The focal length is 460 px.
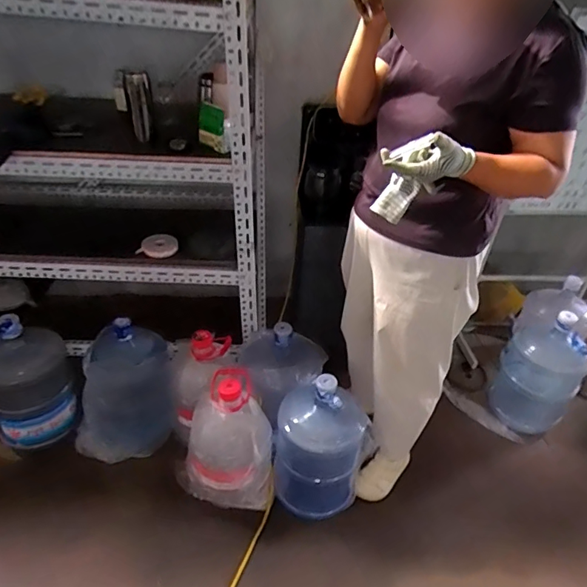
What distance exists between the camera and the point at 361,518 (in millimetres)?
1440

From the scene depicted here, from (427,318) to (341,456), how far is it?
0.455m

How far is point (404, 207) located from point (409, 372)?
0.538m

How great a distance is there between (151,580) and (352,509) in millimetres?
613

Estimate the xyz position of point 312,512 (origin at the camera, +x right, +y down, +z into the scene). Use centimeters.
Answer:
(5.7, 65.4, 138.0)

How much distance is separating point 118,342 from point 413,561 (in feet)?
3.507

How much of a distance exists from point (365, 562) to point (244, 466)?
16.82 inches

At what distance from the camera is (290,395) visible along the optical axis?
1.360m

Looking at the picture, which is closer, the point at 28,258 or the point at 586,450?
the point at 28,258

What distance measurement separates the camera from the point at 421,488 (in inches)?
59.20

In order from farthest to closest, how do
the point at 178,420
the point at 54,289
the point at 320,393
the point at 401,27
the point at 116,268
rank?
1. the point at 54,289
2. the point at 178,420
3. the point at 116,268
4. the point at 320,393
5. the point at 401,27

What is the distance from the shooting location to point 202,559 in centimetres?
131.3

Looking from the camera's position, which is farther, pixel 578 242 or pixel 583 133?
pixel 578 242

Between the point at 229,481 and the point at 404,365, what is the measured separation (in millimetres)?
596

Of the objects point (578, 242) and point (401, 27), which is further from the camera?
point (578, 242)

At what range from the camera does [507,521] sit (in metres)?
1.424

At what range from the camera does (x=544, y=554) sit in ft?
4.510

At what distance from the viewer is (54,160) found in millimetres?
1144

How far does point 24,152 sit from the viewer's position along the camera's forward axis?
44.14 inches

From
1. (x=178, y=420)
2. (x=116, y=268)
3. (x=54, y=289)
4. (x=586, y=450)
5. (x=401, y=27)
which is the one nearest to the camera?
(x=401, y=27)

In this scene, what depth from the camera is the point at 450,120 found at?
901 millimetres

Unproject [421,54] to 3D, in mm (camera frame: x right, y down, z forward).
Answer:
(274, -510, 988)

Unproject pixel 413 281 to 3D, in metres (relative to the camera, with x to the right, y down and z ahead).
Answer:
(0.280, -0.029, 1.075)
